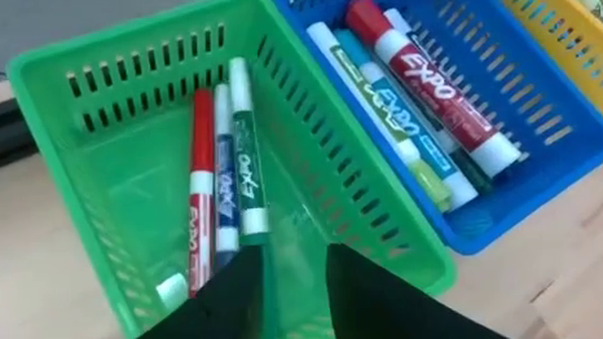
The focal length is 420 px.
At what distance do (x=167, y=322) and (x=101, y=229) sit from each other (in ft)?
0.32

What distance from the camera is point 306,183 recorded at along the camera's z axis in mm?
213

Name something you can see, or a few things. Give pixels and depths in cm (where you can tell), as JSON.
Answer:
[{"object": "green bin", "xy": [101, 202]}, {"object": "markers", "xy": [224, 168], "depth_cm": 19.9}, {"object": "blue bin", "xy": [515, 124], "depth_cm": 24.0}]

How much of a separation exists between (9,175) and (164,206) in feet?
0.24

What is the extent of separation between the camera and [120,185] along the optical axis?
19.2 centimetres

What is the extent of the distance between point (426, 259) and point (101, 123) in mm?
156

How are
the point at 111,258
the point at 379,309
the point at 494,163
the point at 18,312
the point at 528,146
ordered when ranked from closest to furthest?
the point at 379,309 < the point at 111,258 < the point at 18,312 < the point at 494,163 < the point at 528,146

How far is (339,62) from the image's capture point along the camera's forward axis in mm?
229

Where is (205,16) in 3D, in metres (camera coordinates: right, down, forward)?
(-0.043, -0.067, 0.185)

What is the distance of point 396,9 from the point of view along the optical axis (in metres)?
0.27

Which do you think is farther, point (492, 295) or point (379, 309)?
point (492, 295)

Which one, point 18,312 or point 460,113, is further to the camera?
point 460,113

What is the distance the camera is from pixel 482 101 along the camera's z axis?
0.25m

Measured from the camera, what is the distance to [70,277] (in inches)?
6.78

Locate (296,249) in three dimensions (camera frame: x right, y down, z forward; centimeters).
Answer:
(-0.3, 3.9, 20.3)

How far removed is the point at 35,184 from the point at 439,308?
187 mm

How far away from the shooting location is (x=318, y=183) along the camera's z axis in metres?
0.20

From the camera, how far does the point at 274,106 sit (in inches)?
8.35
